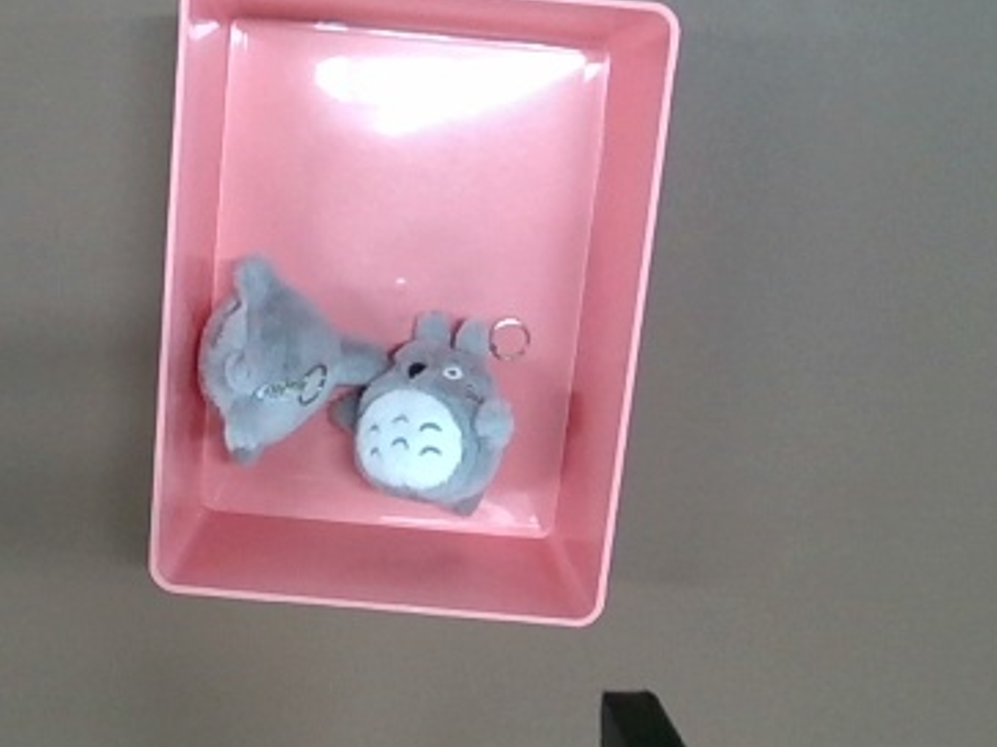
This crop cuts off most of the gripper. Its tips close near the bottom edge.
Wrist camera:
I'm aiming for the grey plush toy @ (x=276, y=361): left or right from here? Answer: left
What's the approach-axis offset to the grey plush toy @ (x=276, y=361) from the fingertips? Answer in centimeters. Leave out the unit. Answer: 40.4
